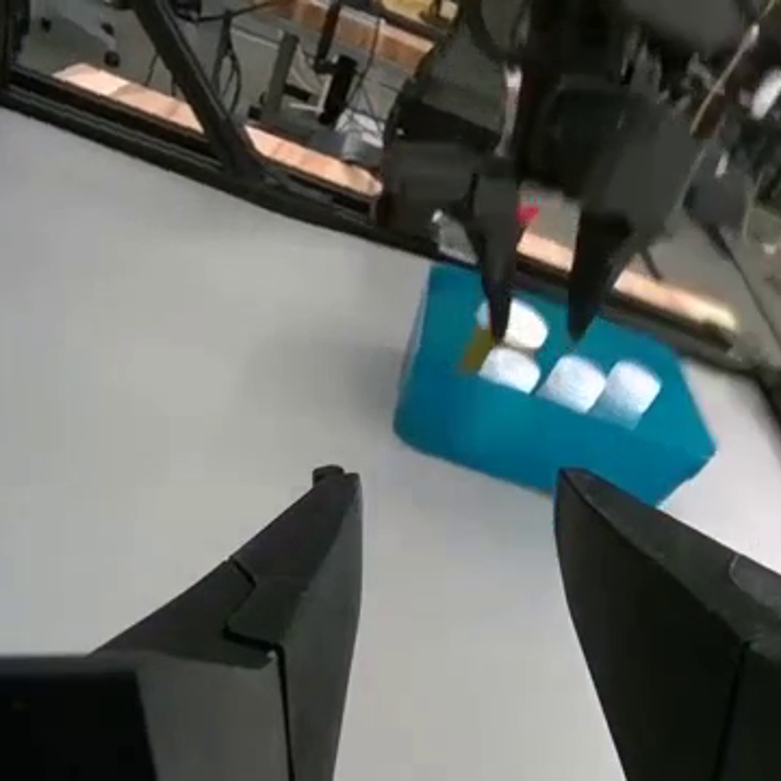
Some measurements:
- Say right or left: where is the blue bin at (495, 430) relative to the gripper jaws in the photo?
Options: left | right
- right
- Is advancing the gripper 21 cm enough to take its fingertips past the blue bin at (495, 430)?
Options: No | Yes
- No
